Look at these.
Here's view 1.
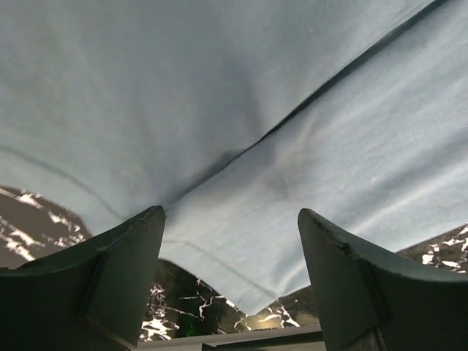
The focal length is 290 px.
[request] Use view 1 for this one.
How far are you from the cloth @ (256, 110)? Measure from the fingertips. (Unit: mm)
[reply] About 55 millimetres.
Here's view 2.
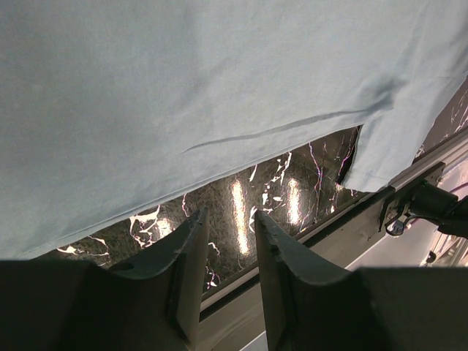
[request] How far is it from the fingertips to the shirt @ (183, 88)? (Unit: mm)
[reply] My estimate: 96 millimetres.
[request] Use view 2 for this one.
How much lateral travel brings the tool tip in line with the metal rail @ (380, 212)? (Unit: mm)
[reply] 255 millimetres to the right, approximately.
